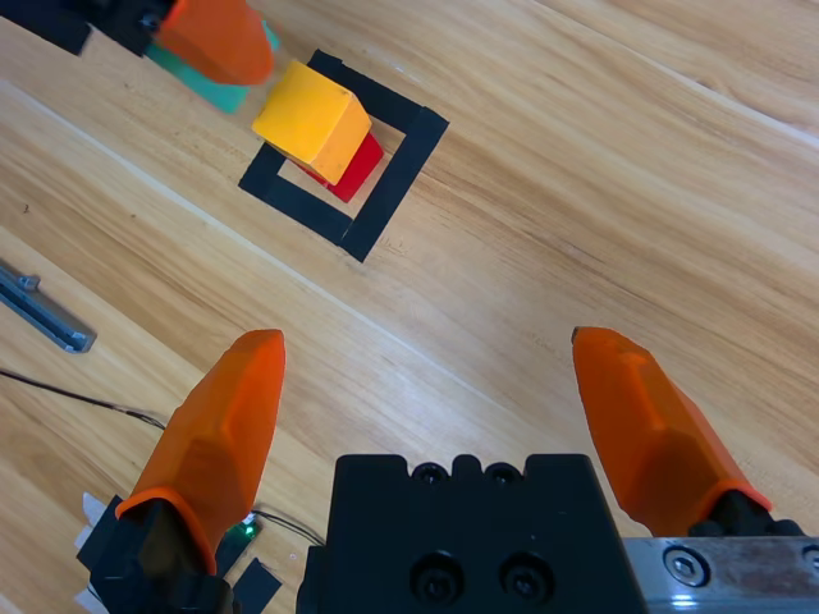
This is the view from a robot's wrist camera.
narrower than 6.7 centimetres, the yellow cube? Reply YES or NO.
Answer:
YES.
